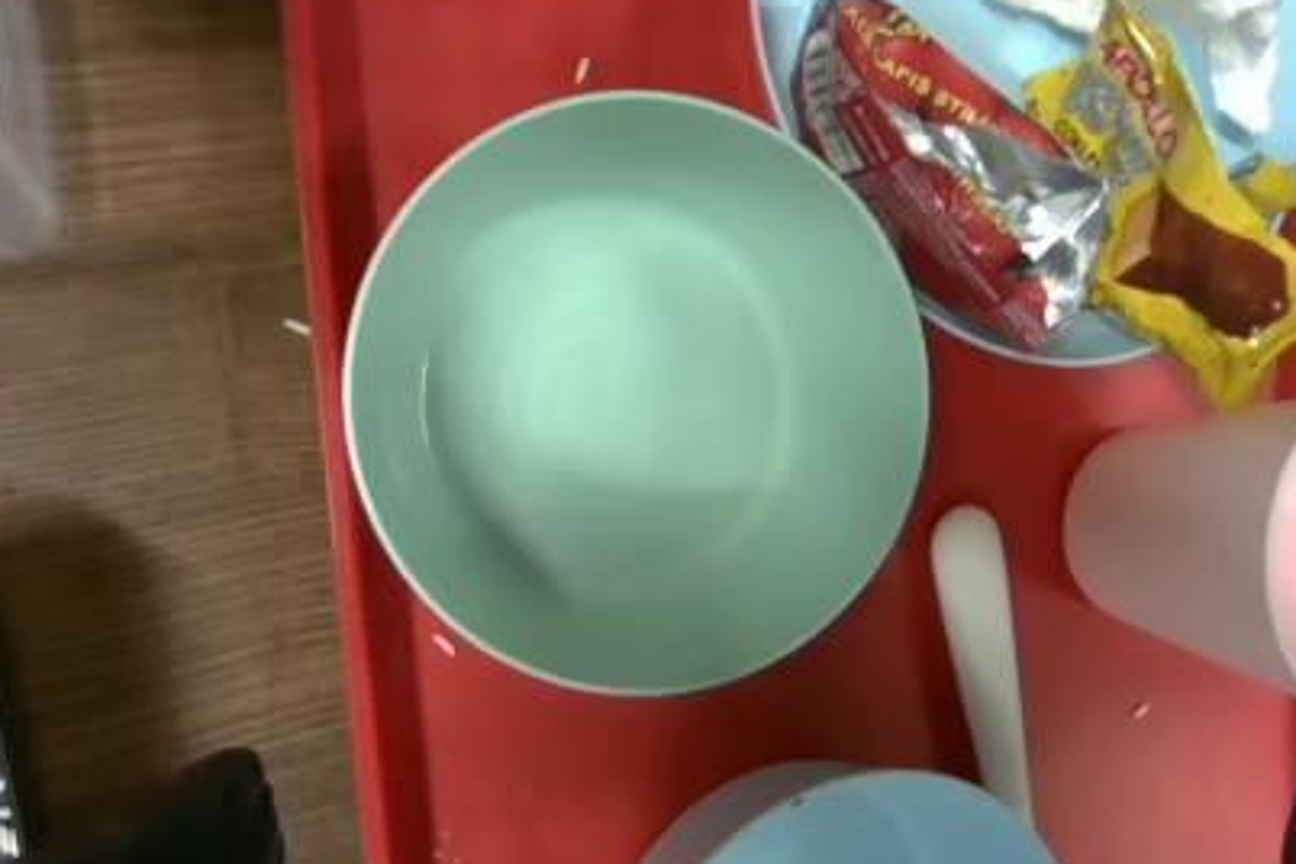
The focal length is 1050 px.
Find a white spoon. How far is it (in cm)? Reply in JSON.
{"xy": [972, 581], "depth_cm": 28.3}
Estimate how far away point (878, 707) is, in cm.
28.2
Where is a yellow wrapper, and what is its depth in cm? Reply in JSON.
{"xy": [1200, 275], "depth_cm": 26.2}
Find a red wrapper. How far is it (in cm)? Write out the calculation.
Position in the image: (988, 204)
Opposite edges: (800, 54), (1081, 295)
Apparent span = √((1081 - 800)² + (295 - 54)²) = 370 px
Real span ≈ 8.7 cm
Depth = focal length × real span / apparent span = 1050 × 8.7 / 370 = 24.7 cm
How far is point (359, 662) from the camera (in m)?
0.218
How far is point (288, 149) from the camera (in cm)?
22.3
